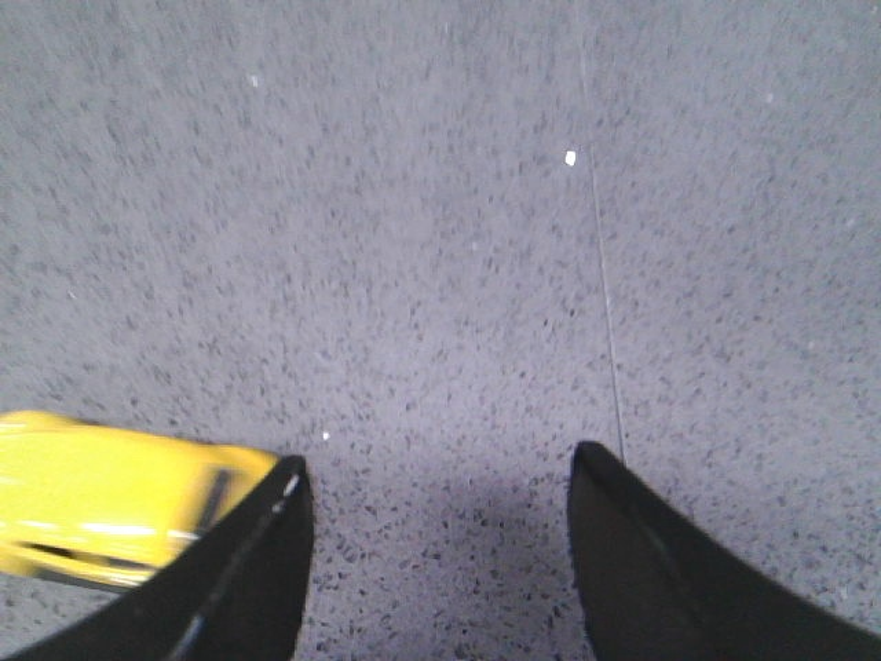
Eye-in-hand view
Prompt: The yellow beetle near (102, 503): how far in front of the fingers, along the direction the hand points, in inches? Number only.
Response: 3

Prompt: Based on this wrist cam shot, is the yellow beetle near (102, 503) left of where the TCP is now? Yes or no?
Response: yes

